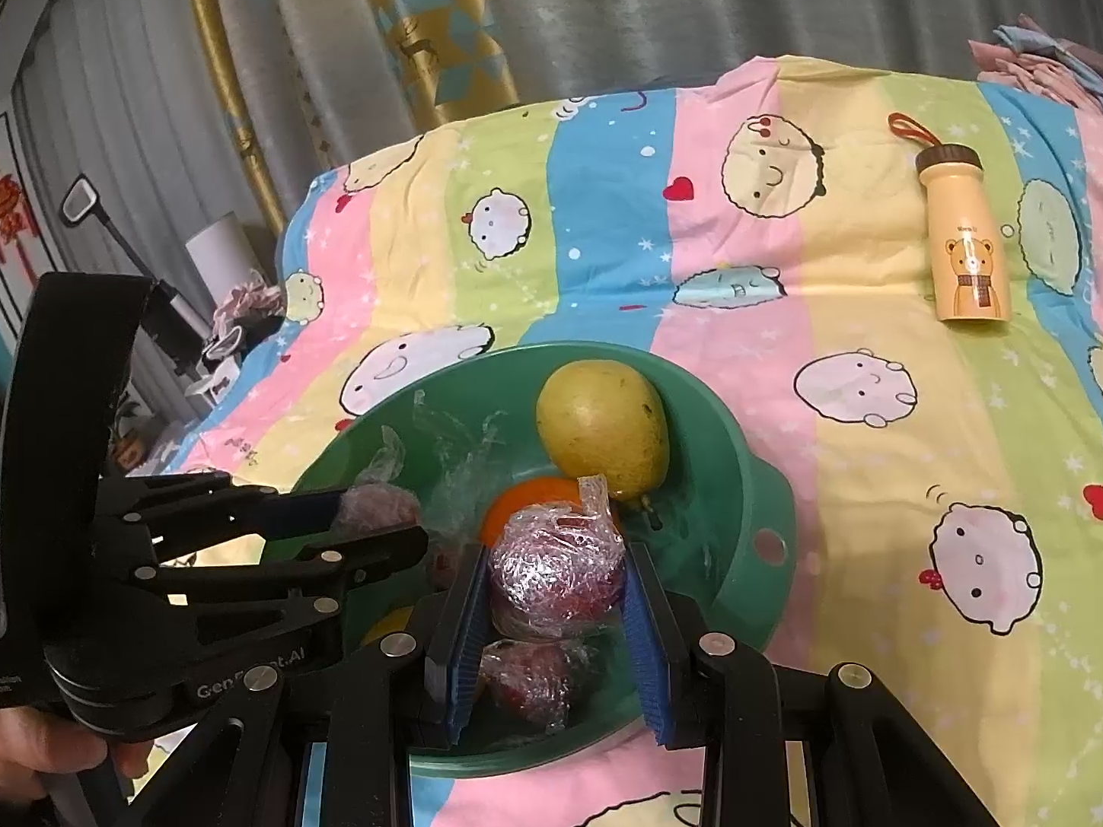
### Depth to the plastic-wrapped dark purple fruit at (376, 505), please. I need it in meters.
0.18 m

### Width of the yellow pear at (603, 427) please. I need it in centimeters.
6 cm

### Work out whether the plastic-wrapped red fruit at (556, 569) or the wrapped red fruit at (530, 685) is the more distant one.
the wrapped red fruit

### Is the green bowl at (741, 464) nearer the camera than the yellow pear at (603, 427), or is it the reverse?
the green bowl

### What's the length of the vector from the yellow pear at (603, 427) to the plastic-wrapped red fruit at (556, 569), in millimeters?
90 mm

